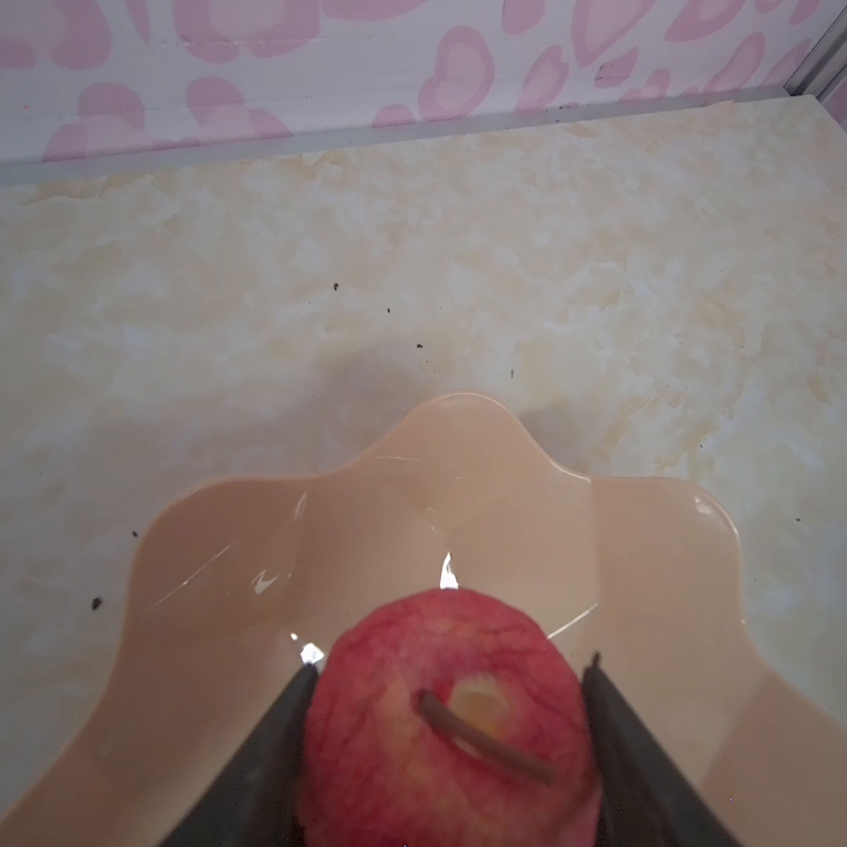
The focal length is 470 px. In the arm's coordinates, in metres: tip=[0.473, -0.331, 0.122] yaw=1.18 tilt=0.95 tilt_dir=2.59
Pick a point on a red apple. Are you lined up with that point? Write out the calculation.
Red apple: at (396, 783)
Spot straight below the gripper: (444, 696)
Error right in the image ≈ -0.011 m
Error up in the image ≈ -0.009 m
Image right, in the arm's axes = (cos(yaw), sin(yaw)) = (cos(1.18), sin(1.18)) = (0.381, 0.925)
Image up, in the arm's axes = (-sin(yaw), cos(yaw)) = (-0.925, 0.381)
Move = error right × image right + error up × image up = -0.011 × (0.381, 0.925) + (-0.009) × (-0.925, 0.381) = (0.004, -0.014) m
Target = tip + move = (0.473, -0.331) + (0.004, -0.014) = (0.477, -0.345) m
Distance to move = √(0.004² + (-0.014)²) = 0.015 m
Lined up (within 0.02 m)? 0.015 < 0.02, so yes
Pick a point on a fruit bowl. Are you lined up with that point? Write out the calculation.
Fruit bowl: at (269, 562)
Spot straight below the gripper: (444, 696)
Error right in the image ≈ -0.044 m
Error up in the image ≈ 0.036 m
Image right, in the arm's axes = (cos(yaw), sin(yaw)) = (cos(1.18), sin(1.18)) = (0.381, 0.925)
Image up, in the arm's axes = (-sin(yaw), cos(yaw)) = (-0.925, 0.381)
Move = error right × image right + error up × image up = -0.044 × (0.381, 0.925) + 0.036 × (-0.925, 0.381) = (-0.050, -0.027) m
Target = tip + move = (0.473, -0.331) + (-0.050, -0.027) = (0.423, -0.358) m
Distance to move = √((-0.050)² + (-0.027)²) = 0.057 m
Lined up (within 0.02 m)? 0.057 ≥ 0.02, so no
